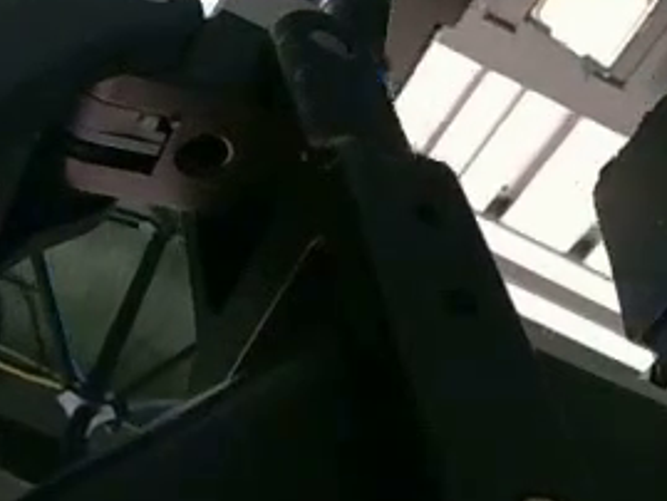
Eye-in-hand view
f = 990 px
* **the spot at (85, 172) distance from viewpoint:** 10.1cm
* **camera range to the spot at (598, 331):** 42.1cm
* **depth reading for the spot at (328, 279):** 9.0cm
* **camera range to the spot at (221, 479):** 6.9cm
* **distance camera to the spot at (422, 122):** 36.7cm
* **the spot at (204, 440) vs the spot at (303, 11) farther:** the spot at (303, 11)
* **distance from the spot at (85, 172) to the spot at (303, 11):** 3.2cm
